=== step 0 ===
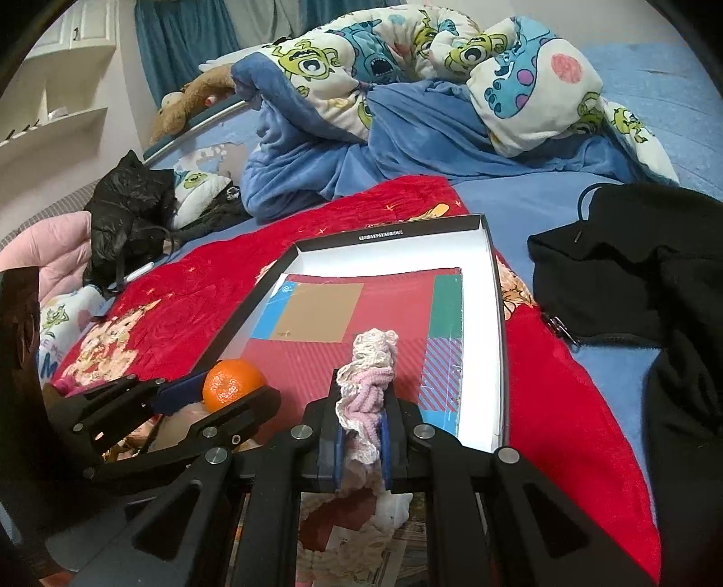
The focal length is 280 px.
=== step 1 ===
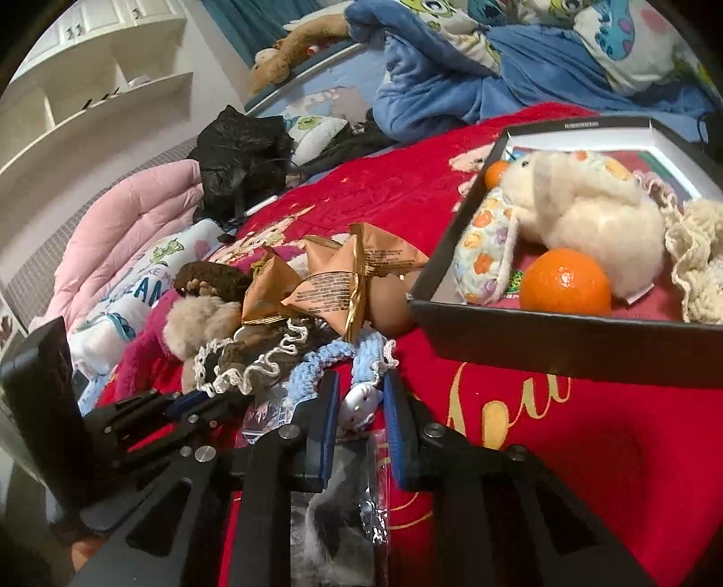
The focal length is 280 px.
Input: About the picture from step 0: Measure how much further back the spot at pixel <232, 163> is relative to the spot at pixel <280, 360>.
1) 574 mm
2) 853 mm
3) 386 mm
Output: 2
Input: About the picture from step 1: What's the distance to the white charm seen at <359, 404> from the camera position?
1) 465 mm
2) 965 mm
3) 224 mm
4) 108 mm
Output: 4
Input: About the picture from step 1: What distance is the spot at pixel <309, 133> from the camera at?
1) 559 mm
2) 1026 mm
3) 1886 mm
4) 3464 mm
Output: 2
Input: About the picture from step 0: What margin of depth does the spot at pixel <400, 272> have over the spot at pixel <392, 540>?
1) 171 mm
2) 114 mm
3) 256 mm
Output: 1
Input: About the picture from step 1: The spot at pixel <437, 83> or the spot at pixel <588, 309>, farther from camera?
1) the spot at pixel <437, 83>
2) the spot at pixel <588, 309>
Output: 1
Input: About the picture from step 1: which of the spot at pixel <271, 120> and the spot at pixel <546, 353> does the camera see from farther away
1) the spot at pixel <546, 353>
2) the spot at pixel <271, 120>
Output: 2
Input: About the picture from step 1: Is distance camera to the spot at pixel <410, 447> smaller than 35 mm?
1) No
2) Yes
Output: 1
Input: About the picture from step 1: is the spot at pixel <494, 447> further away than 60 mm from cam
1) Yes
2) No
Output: 1
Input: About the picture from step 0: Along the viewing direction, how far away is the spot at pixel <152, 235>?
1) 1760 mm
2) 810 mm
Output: 2
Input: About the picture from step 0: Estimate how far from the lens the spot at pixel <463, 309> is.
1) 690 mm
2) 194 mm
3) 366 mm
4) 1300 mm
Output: 2
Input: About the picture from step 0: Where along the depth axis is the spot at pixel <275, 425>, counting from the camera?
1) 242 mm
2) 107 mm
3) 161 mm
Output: 3
